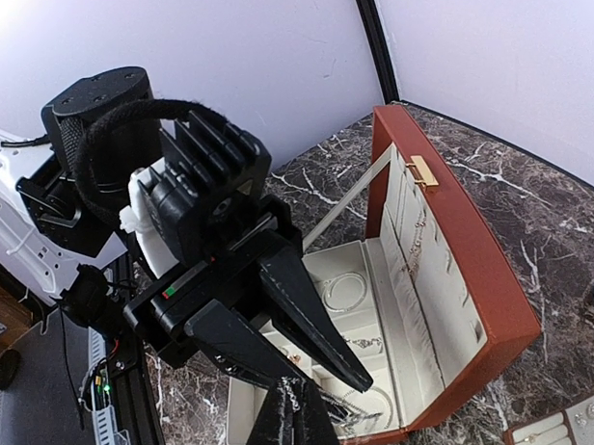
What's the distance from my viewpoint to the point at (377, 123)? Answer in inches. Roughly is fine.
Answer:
11
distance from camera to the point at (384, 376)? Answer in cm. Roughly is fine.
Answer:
32
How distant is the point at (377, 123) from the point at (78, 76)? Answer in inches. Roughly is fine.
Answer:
20
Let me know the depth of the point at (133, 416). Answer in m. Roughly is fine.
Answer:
0.38
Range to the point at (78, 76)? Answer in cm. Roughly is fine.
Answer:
46
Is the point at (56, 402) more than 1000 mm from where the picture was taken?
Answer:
no
